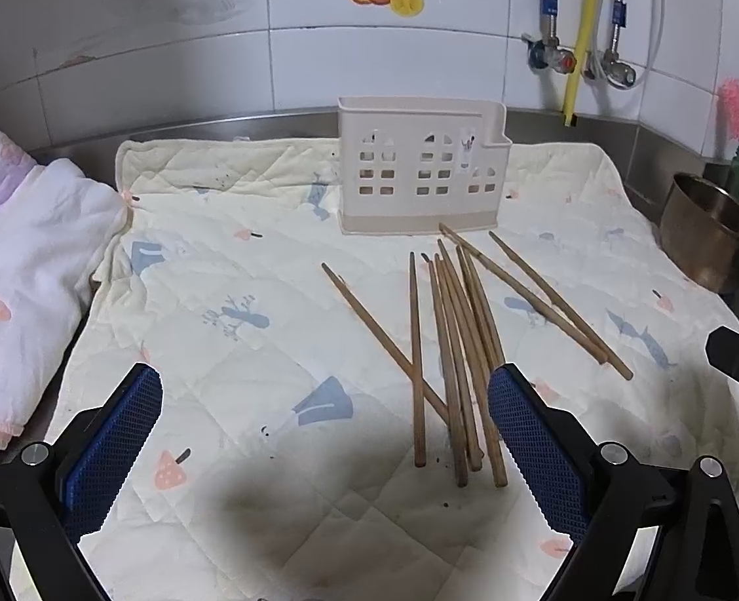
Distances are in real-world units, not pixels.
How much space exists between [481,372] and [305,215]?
0.941 ft

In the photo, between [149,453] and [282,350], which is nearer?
[149,453]

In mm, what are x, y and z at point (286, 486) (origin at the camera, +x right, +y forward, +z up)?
(-48, 227, -116)

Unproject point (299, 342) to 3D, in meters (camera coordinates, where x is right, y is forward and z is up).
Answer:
(-0.056, 0.322, -0.034)

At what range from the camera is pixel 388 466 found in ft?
0.80

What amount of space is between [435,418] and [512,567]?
0.394ft

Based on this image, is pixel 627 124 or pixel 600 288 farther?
pixel 627 124

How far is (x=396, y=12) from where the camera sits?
1.367 ft

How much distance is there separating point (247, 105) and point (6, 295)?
1.208 feet

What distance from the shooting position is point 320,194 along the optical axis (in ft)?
1.63

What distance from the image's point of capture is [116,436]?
0.248 feet

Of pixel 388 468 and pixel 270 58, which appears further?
pixel 270 58

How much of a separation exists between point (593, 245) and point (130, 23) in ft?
2.11

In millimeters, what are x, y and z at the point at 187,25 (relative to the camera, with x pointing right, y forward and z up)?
(-214, 367, 330)

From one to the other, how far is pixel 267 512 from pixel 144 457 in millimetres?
92

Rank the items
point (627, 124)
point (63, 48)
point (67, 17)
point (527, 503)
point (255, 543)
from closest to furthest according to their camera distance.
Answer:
point (255, 543)
point (527, 503)
point (67, 17)
point (63, 48)
point (627, 124)

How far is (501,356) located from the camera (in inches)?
12.22

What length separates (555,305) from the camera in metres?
0.37

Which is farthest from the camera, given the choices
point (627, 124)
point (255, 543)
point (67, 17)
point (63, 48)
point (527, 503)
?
point (627, 124)

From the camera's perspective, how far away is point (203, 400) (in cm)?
27.0

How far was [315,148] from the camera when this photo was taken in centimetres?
47.2

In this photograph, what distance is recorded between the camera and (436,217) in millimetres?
446

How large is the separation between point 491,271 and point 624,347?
0.16m
